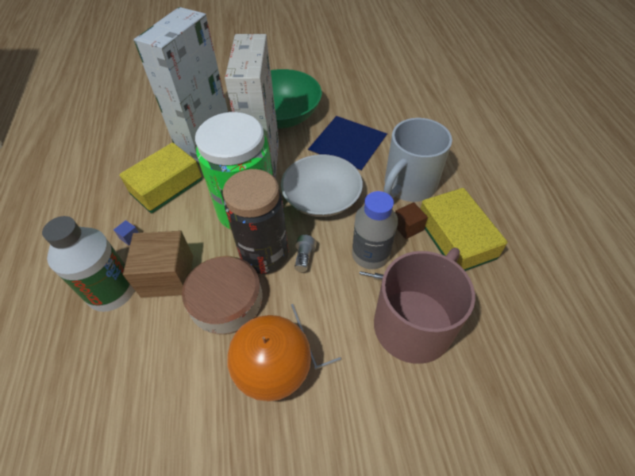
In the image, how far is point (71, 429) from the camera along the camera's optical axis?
405 millimetres

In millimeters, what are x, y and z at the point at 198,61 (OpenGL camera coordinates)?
(-153, 225, -532)

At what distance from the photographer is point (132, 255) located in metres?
0.458

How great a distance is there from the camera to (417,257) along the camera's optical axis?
1.398ft

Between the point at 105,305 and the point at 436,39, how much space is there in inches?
29.40

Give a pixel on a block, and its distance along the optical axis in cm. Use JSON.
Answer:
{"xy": [125, 232], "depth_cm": 52.2}

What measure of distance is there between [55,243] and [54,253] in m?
0.018

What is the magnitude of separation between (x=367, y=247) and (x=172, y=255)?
0.217m

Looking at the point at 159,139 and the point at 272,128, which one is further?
the point at 159,139

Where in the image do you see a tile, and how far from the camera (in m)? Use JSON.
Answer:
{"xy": [348, 141], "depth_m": 0.640}

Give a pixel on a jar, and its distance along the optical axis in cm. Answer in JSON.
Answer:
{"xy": [256, 219], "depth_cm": 41.9}

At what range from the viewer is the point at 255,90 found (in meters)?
0.465

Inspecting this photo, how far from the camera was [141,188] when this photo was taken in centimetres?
53.8

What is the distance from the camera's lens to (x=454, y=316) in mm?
446

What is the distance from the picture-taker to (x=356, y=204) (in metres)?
0.569

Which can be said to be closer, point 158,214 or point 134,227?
point 134,227

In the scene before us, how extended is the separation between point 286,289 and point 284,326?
10.3 cm

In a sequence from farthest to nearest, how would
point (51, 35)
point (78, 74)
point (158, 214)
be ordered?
point (51, 35) → point (78, 74) → point (158, 214)

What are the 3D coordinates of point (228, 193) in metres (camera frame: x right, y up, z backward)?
(-0.089, 0.045, -0.417)

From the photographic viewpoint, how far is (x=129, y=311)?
1.570 feet
